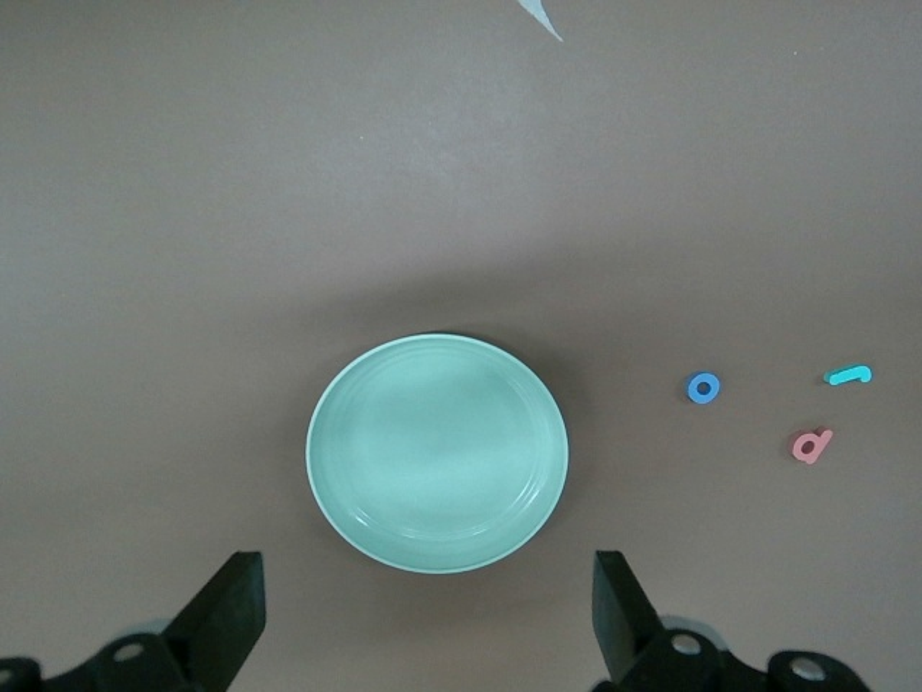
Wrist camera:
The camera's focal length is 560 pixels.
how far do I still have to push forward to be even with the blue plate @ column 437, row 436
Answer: 27.3 centimeters.
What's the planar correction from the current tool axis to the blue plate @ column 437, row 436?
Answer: Left 1.2 centimeters; down 2.8 centimeters.
